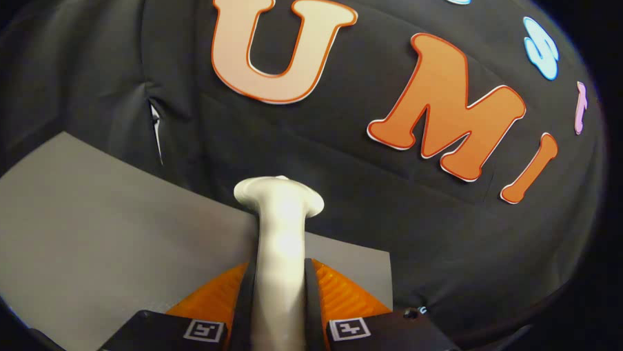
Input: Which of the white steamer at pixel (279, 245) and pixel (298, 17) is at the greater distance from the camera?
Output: Pixel (298, 17) is deeper.
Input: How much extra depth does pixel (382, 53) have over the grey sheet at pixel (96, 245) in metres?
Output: It's 0.24 m farther away.
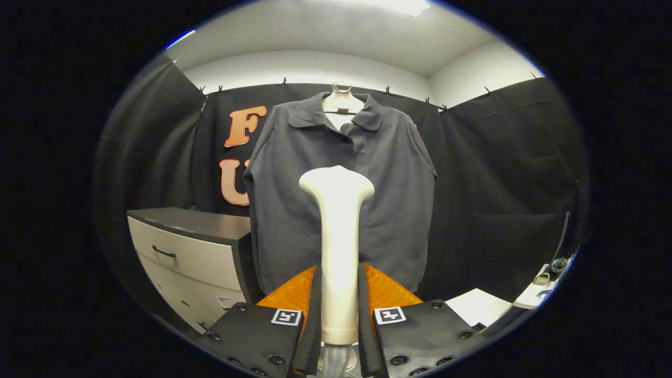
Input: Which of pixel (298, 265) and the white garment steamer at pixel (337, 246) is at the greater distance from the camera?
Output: Pixel (298, 265) is deeper.
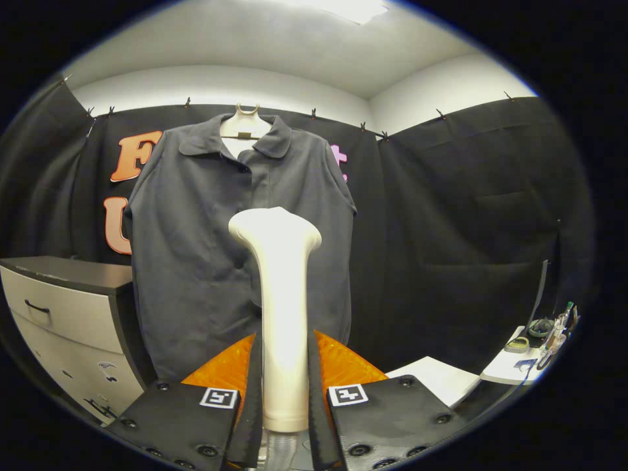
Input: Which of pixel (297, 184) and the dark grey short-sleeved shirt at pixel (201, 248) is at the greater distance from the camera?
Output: Pixel (297, 184) is deeper.
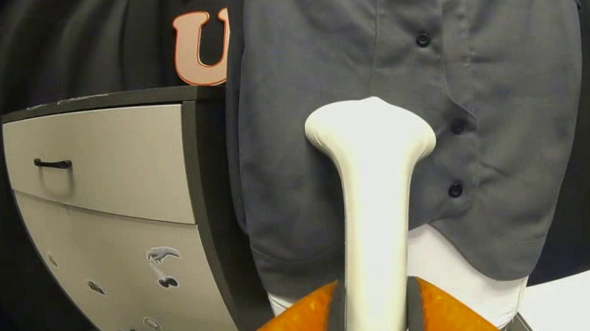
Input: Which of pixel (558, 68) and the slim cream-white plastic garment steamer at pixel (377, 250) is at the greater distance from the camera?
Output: Pixel (558, 68) is deeper.
